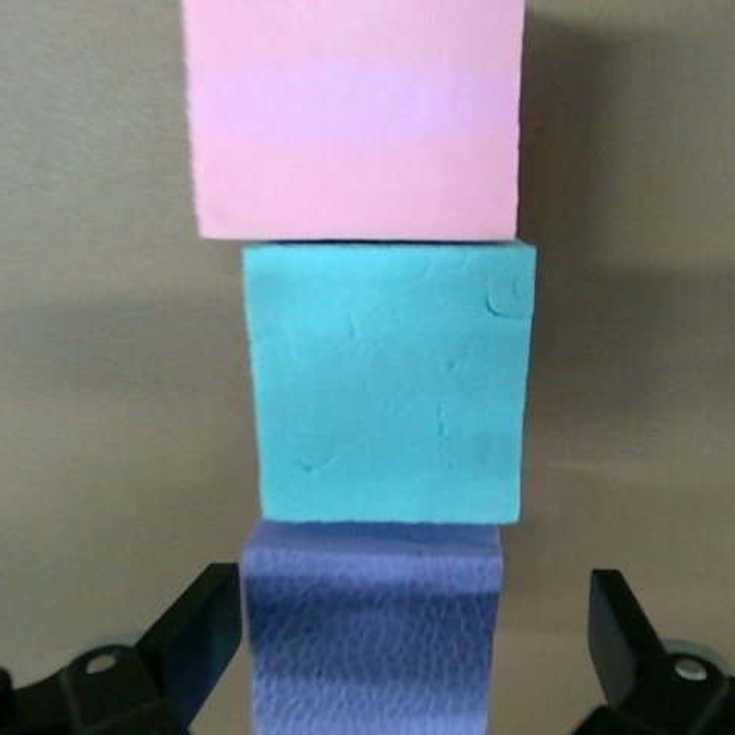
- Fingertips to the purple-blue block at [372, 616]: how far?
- 2.7 centimetres
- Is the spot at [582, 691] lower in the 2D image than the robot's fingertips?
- yes
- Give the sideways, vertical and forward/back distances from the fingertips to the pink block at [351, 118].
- left by 0.8 centimetres; up by 11.4 centimetres; back by 4.5 centimetres
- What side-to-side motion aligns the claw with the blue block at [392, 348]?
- left by 0.2 centimetres
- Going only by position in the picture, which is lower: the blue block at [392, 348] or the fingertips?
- the fingertips
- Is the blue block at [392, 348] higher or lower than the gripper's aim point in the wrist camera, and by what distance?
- up by 7.1 centimetres
